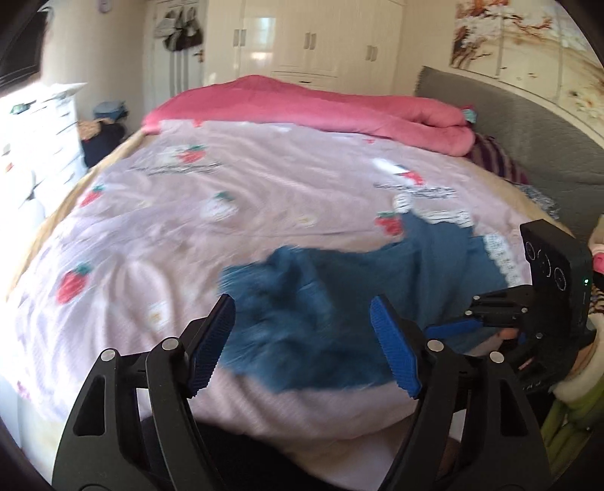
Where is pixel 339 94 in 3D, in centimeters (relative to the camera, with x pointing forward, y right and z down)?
(123.9, 23.7, -91.5)

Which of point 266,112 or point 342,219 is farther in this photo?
point 266,112

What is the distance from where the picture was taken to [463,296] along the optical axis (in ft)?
0.868

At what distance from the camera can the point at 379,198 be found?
46.0 cm

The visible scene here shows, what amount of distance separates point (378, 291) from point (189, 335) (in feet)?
0.720

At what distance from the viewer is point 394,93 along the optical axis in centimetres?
247.9

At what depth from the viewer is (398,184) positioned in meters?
0.528

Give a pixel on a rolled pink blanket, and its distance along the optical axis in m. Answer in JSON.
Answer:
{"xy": [310, 106], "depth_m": 0.750}

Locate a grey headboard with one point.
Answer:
(510, 125)

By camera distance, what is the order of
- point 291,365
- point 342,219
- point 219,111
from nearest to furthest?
point 291,365 < point 342,219 < point 219,111

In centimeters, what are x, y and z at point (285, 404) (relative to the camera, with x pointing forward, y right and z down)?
(17.7, -1.5, 15.2)

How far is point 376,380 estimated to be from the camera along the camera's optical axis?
7.45 inches

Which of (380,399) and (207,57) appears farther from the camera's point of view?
(207,57)

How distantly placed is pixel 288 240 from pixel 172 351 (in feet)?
0.875

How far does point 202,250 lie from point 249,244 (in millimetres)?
66

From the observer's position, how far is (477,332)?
0.227 metres

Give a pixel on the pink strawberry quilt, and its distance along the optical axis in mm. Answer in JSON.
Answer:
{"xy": [227, 196], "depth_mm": 386}

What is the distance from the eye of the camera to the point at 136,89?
1957 mm

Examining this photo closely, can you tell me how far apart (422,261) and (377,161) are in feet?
1.340
